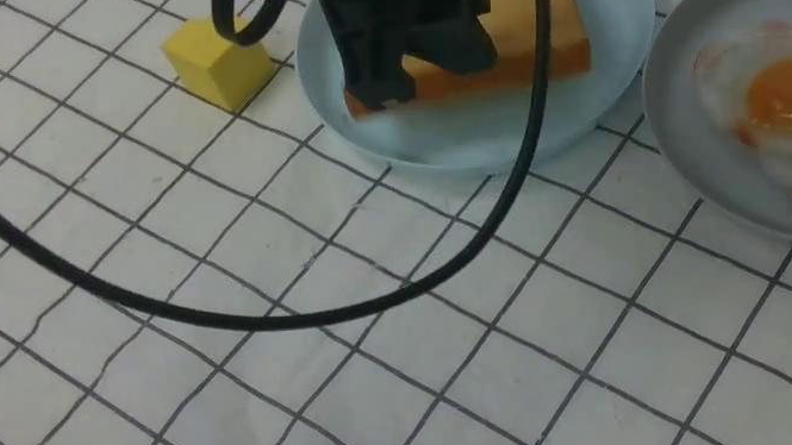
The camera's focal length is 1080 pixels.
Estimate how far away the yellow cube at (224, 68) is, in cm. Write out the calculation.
Physical size ≈ 5.3 cm
Edges: (166, 39), (262, 87)
Size in the image = √((262 − 166)² + (87 − 39)²) = 107 px
Depth = focal length × physical size / size in the image = 1080 × 5.3 / 107 = 53.5 cm
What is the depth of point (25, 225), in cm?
55.5
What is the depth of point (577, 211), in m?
0.504
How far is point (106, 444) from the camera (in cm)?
47.8
